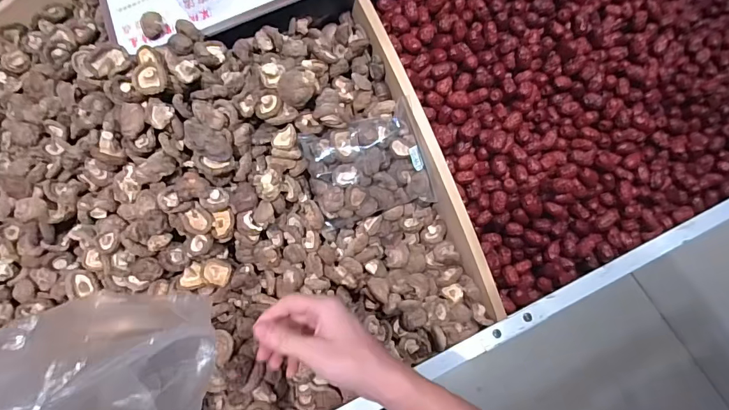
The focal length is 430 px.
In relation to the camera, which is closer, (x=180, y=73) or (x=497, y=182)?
(x=180, y=73)

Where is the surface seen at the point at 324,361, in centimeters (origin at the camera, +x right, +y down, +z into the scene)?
(-3.4, 13.3, 36.4)

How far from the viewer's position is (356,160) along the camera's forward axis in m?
0.54

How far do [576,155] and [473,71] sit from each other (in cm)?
19.3

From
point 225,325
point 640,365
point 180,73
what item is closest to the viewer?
point 180,73

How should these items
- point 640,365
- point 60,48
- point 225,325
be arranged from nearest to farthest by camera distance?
point 225,325 → point 60,48 → point 640,365

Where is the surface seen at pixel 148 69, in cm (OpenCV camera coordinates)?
(-23.6, -14.9, 47.1)

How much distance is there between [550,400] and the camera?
1510mm

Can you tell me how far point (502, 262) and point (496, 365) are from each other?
42.24 inches

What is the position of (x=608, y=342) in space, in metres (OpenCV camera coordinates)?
(0.867, 0.490, 1.523)

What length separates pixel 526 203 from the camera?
61.6 centimetres

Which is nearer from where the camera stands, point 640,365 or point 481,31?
point 481,31

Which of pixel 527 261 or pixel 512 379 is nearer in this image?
pixel 527 261

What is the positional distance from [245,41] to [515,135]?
15.50 inches

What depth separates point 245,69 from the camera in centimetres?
54.1

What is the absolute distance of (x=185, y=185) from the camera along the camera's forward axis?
48.6cm

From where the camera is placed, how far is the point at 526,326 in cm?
58.4

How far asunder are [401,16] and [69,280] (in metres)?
0.55

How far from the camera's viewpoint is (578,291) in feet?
1.97

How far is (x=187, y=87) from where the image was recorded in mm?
499

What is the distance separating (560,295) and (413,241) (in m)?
0.22

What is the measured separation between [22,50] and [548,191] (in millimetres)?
817

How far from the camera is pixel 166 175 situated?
0.51 m
